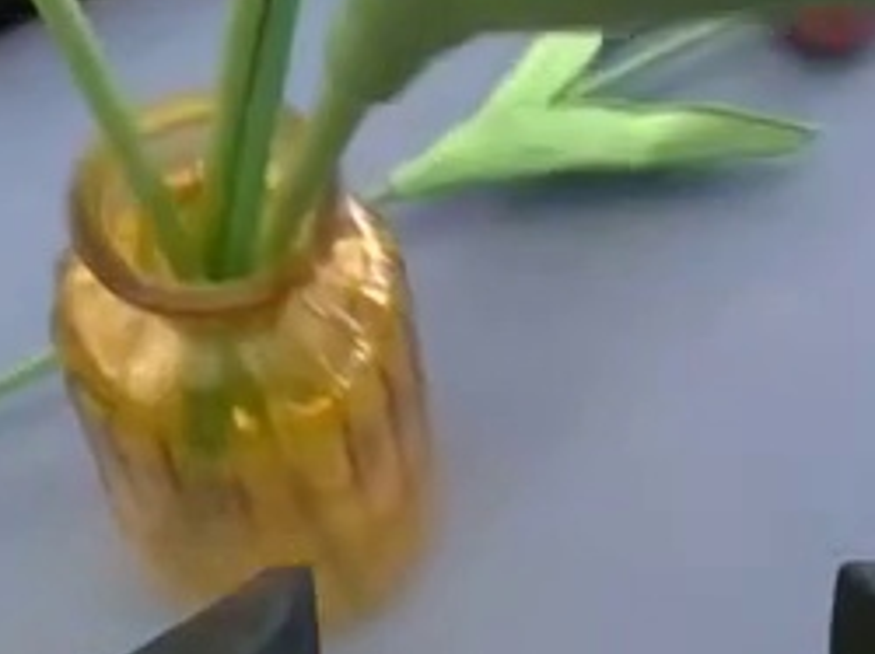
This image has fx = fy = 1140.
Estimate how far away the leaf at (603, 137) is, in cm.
28.1
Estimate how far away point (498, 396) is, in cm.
26.4
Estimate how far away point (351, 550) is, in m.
0.19
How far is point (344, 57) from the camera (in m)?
0.14
